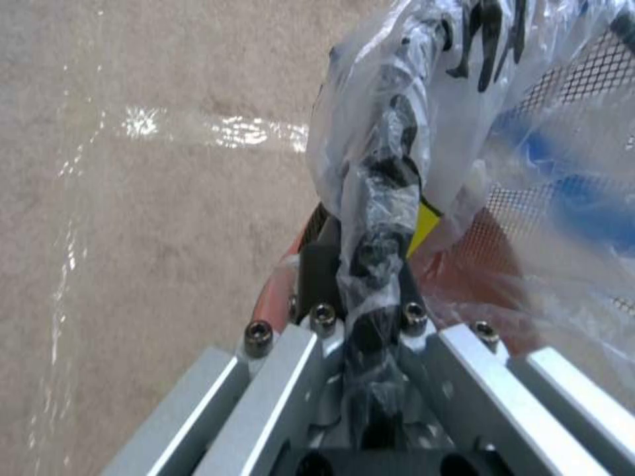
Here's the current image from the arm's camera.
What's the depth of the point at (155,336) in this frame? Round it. Maybe 40 cm.
